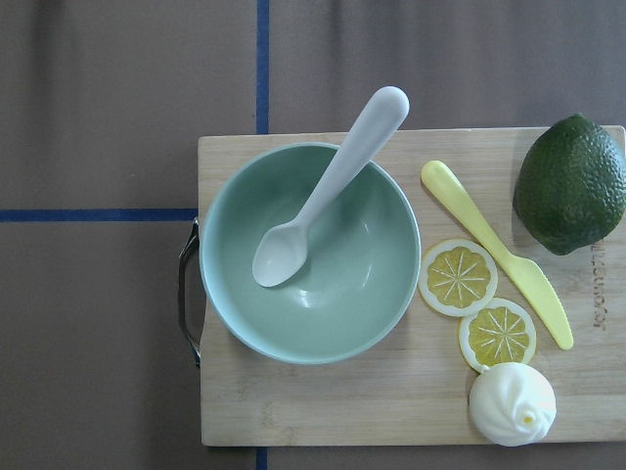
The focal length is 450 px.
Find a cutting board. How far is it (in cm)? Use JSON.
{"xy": [294, 421], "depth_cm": 34.4}
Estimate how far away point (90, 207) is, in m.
0.370
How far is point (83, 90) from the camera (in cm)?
37.3
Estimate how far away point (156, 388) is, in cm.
36.4
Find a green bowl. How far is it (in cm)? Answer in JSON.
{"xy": [323, 293], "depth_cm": 32.3}
